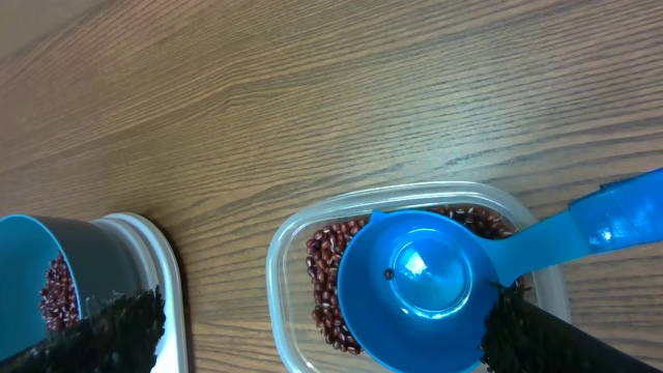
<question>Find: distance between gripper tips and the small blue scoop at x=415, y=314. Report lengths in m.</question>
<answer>roughly 0.121 m</answer>
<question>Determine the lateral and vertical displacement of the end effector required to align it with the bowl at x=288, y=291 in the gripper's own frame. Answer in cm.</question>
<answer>left by 2.6 cm and down by 8.1 cm</answer>
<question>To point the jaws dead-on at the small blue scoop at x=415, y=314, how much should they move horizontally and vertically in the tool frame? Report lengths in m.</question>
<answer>right by 0.051 m and down by 0.080 m</answer>
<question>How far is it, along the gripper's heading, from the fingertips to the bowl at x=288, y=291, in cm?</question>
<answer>roughly 9.6 cm</answer>
